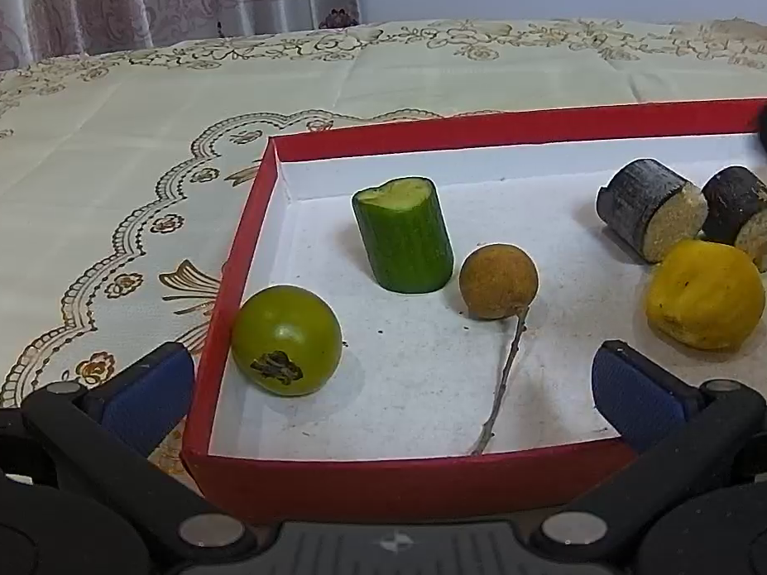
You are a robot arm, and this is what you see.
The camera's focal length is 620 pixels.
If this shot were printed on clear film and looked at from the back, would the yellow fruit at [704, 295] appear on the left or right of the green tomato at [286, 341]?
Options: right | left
left
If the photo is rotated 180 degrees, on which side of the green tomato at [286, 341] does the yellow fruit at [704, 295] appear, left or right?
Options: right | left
left
